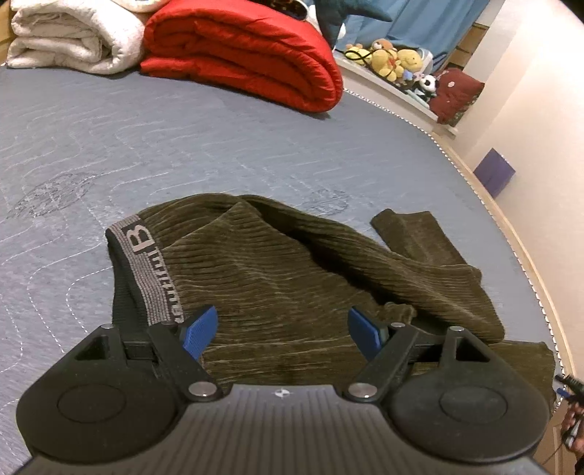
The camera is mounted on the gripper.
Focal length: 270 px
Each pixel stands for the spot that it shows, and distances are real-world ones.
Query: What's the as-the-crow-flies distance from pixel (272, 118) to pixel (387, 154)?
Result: approximately 39.9 cm
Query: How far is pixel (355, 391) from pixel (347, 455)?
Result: approximately 2.1 cm
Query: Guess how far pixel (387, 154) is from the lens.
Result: approximately 80.4 cm
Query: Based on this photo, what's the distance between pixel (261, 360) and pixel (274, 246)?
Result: approximately 14.1 cm
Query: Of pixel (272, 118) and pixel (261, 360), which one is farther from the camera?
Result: pixel (272, 118)
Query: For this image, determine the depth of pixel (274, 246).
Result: approximately 33.2 cm
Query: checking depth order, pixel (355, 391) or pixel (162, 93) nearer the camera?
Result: pixel (355, 391)
